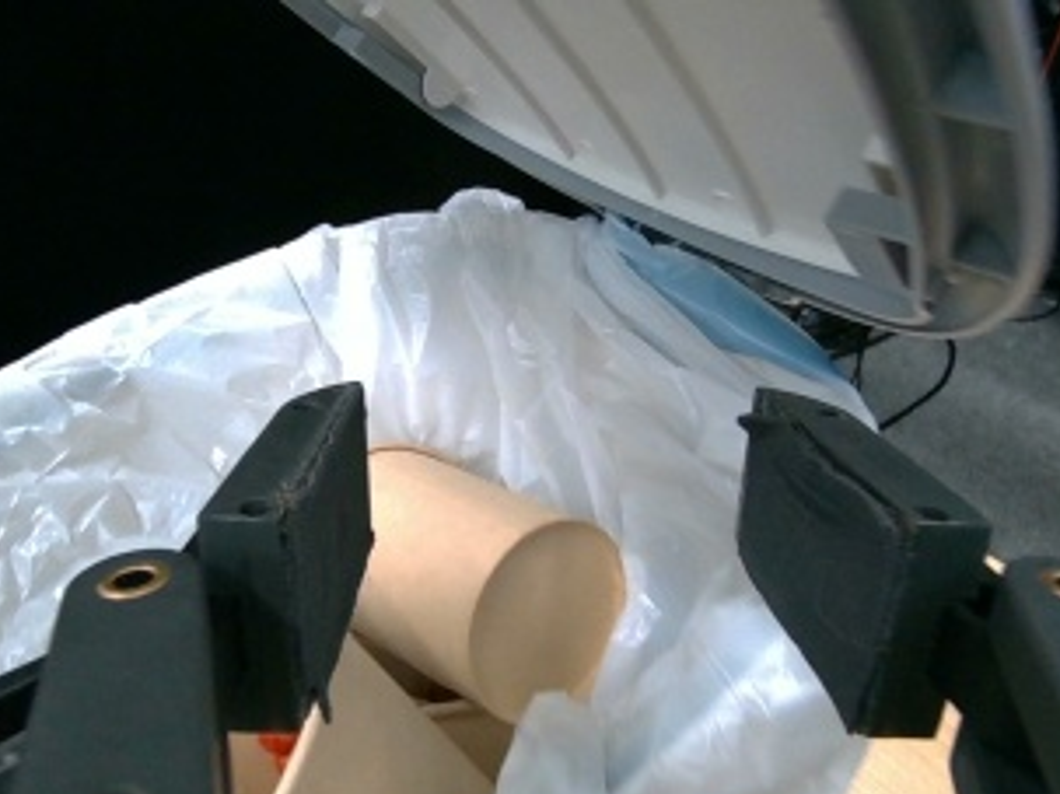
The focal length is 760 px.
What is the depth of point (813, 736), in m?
0.116
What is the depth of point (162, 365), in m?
0.214
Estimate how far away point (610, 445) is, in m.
0.202
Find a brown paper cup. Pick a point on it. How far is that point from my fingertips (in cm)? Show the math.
Where the fingertips would meet: at (555, 464), depth ~ 11.2 cm
Brown paper cup: at (509, 592), depth ~ 18.0 cm
Forward = object depth - fingertip depth = 18.0 - 11.2 = 6.8 cm
Right of the fingertips ~ -0.6 cm
Down from the fingertips ~ 3.4 cm
Distance = sqrt(forward**2 + right**2 + down**2) = sqrt(6.8**2 + (-0.6)**2 + 3.4**2) = 7.6 cm
